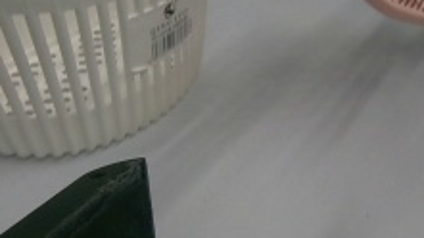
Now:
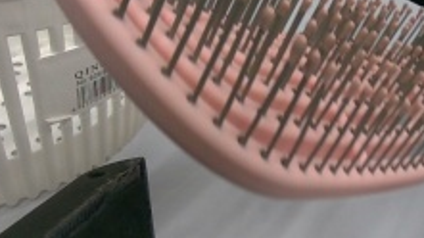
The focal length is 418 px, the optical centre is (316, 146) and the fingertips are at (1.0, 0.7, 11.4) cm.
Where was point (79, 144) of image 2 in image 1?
[152, 92]
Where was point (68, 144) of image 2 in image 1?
[145, 92]
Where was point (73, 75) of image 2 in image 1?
[149, 32]
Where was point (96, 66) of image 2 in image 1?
[165, 23]
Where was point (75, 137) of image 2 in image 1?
[150, 85]
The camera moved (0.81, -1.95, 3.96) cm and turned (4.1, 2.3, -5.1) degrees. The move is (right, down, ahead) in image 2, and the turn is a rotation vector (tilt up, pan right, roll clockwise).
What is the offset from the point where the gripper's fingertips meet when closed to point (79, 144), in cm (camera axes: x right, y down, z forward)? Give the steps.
In image 1: (152, 92)
Lens distortion: small
Corrected for the turn = (152, 92) rotated by (-4.1, -2.3, 5.1) degrees = (138, 106)
Disparity in x = 138 - 79 = 59 px
Pixels from centre = 138 - 316 = -178 px
Depth = (focal length × move right - pixels from centre × move ahead) / disparity = (418 × 0.81 - (-178) × 3.96) / 59 = (338.58 - (-704.88)) / 59 = 1043.46 / 59 = 17.7 cm
Right of the camera = (x - centre x) × depth / focal length = (79 - 316) × 17.7 / 418 = -10.0 cm
Down from the camera = (y - centre y) × depth / focal length = (144 - 146) × 17.7 / 418 = -0.1 cm
From the fingertips = (right, down, depth) - fingertips = (-10.0, -0.1, 17.7) - (1.0, 0.7, 11.4) = (-11.0, -0.8, 6.3) cm
Would the fingertips close on that exact spot? no
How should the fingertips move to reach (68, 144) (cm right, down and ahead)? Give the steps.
In image 1: (145, 92)
Lens distortion: small
Corrected for the turn = (145, 92) rotated by (-4.1, -2.3, 5.1) degrees = (131, 106)
Disparity in x = 131 - 68 = 63 px
Pixels from centre = 131 - 316 = -185 px
Depth = (focal length × move right - pixels from centre × move ahead) / disparity = (418 × 0.81 - (-185) × 3.96) / 63 = (338.58 - (-732.6)) / 63 = 1071.18 / 63 = 17.0 cm
Right of the camera = (x - centre x) × depth / focal length = (68 - 316) × 17.0 / 418 = -10.1 cm
Down from the camera = (y - centre y) × depth / focal length = (144 - 146) × 17.0 / 418 = -0.1 cm
From the fingertips = (right, down, depth) - fingertips = (-10.1, -0.1, 17.0) - (1.0, 0.7, 11.4) = (-11.1, -0.8, 5.6) cm
Would the fingertips close on that exact spot? no
